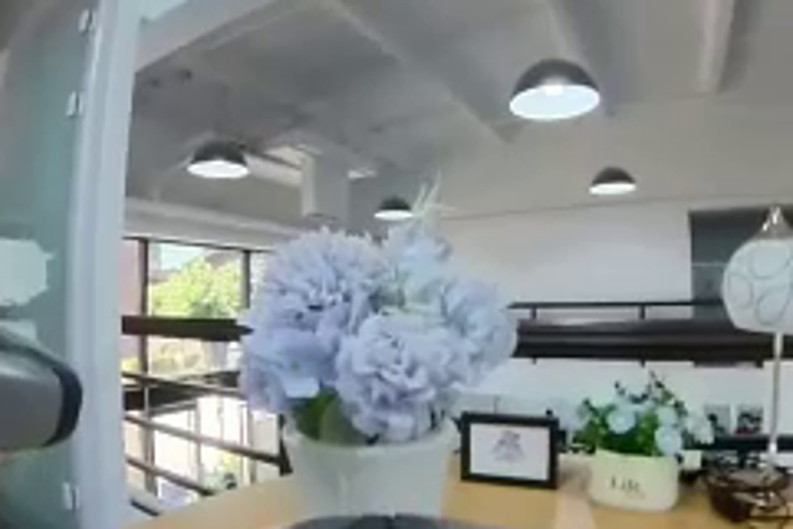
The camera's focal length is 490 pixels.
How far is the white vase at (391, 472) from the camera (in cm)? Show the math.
Real size ≈ 6.2 cm
Endpoints: (296, 479), (444, 469)
Size in the image = √((444 − 296)² + (479 − 469)²) = 148 px
Depth = focal length × real size ÷ size in the image = 490 × 6.2 ÷ 148 = 20.5 cm
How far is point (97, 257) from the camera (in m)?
1.497
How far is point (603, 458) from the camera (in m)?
0.615
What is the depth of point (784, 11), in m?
3.197
